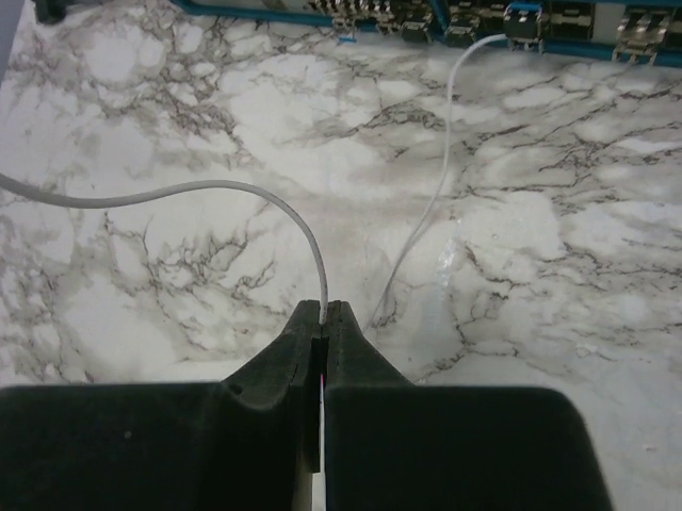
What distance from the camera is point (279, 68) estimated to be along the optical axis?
258 mm

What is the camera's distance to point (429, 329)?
191 millimetres

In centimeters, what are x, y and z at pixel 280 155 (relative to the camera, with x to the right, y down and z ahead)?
(-3.7, -6.0, 24.7)

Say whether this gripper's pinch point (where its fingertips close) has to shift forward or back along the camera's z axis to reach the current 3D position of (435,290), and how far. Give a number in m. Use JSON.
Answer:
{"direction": "forward", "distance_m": 0.043}

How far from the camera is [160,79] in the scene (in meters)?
0.314

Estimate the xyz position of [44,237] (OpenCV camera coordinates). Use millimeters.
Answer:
(-261, -17, 360)

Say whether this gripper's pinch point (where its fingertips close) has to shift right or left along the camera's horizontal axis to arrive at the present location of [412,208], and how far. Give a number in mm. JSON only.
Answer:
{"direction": "right", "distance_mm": 40}

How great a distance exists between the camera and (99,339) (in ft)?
0.995

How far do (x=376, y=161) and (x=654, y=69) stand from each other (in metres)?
0.121

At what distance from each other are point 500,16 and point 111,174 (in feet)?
0.963

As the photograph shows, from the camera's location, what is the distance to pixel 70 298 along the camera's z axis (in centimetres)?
32.8

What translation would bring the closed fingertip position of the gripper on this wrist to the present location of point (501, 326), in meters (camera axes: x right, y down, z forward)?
(0.073, 0.009, 0.028)

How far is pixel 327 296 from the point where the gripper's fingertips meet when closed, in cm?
6.7

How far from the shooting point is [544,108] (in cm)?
18.1

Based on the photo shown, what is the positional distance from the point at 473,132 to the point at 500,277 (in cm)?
6.9

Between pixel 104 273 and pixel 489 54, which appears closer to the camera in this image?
pixel 489 54

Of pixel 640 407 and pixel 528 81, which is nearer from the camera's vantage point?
pixel 640 407

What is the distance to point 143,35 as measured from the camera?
0.334 metres

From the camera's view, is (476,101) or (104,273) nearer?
(476,101)

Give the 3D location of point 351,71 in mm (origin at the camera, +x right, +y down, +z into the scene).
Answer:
(4, -104, 232)

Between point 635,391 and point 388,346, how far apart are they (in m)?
0.098

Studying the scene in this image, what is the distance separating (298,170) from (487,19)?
4.69 inches

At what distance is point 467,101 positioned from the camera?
198 mm

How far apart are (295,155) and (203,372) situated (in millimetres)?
140

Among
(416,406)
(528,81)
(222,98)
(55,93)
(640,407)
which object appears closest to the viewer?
(416,406)

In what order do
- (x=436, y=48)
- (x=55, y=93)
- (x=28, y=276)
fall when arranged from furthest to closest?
(x=55, y=93) > (x=28, y=276) > (x=436, y=48)

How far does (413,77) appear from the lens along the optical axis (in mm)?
213
